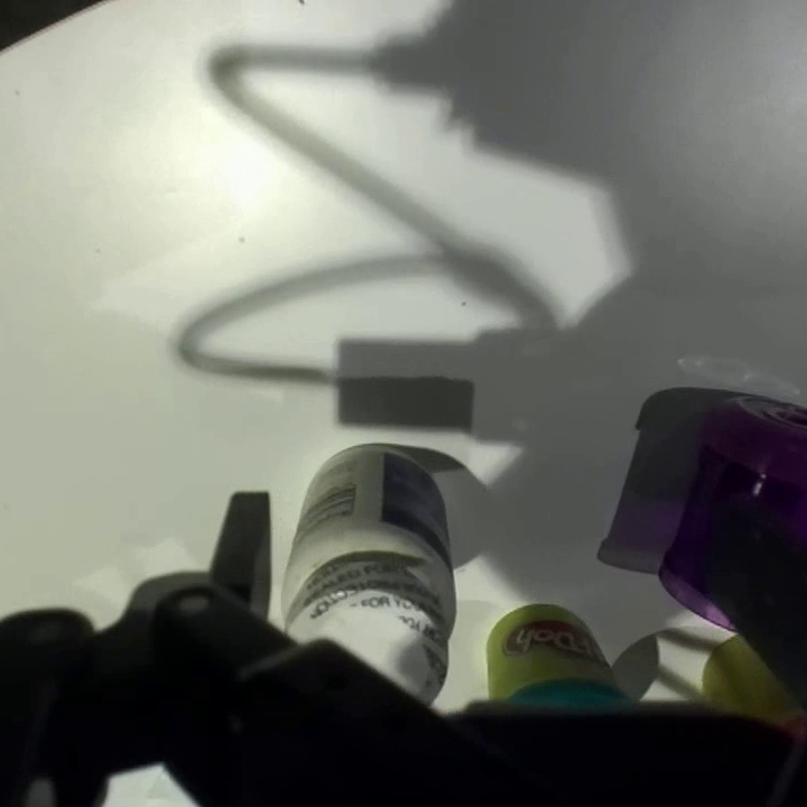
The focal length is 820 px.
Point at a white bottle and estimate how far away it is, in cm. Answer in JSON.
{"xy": [367, 597], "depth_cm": 18.7}
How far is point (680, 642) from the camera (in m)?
0.28
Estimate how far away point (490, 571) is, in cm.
28.0
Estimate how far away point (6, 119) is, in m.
0.24
